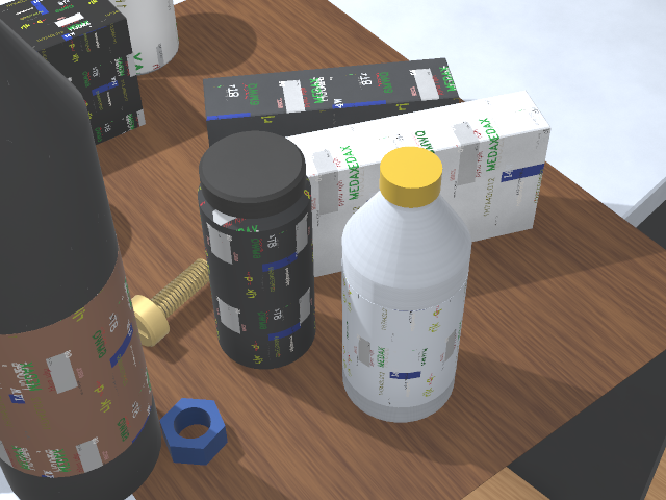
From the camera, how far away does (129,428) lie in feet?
1.744

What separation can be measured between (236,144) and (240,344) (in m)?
0.123

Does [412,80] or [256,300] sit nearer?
[256,300]

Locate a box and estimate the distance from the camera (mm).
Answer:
[324, 97], 737 mm

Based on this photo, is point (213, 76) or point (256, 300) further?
point (213, 76)

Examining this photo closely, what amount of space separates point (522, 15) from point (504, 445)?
0.430 m

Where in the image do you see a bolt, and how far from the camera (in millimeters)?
(168, 302), 632 millimeters

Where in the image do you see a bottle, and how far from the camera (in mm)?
(404, 292), 512 mm

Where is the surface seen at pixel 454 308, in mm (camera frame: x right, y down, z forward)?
(63, 31, 539)

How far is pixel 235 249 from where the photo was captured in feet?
1.777

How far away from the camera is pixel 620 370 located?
24.37 inches

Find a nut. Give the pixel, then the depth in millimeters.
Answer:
(189, 417), 589 millimeters

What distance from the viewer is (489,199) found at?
0.667m

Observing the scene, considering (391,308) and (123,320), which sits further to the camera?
(391,308)

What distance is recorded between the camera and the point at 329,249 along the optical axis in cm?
65.6

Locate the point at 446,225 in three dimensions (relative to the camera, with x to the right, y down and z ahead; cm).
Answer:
(5.6, -1.2, 51.2)

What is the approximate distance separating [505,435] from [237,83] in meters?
0.323

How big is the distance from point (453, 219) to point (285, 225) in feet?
0.282

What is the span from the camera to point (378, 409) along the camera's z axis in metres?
0.591

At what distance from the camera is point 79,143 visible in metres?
0.411

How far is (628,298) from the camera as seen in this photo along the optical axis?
0.658 m
